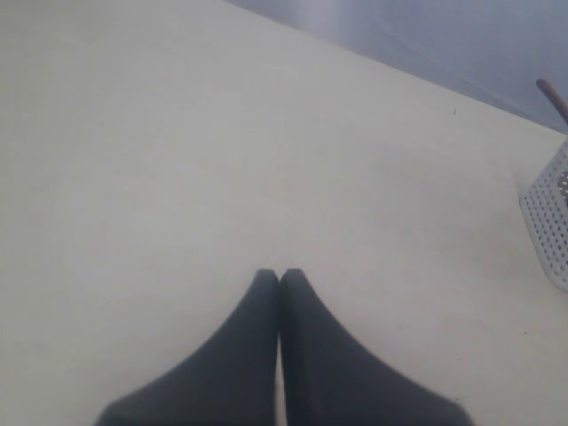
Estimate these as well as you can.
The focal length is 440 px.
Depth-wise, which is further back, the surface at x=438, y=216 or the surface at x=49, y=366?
the surface at x=438, y=216
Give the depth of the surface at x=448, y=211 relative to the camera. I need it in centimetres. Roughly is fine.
43 cm
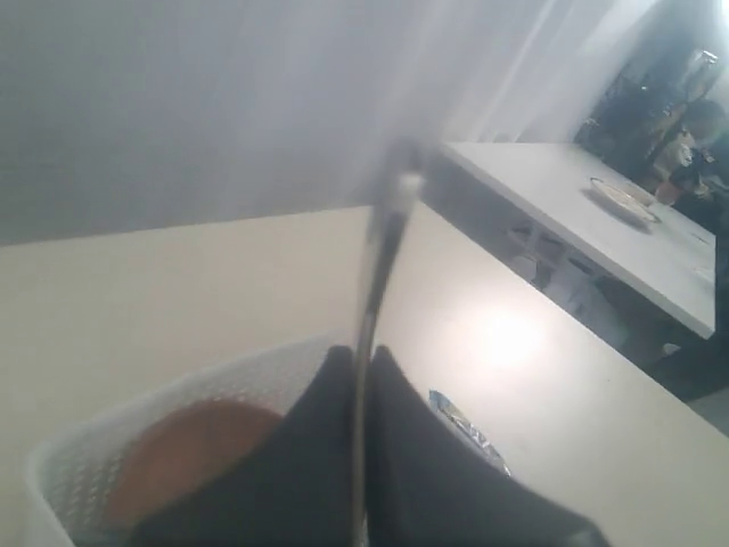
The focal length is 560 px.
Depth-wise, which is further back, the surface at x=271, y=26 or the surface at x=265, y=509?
the surface at x=271, y=26
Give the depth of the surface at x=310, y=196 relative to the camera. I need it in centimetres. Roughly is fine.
109 cm
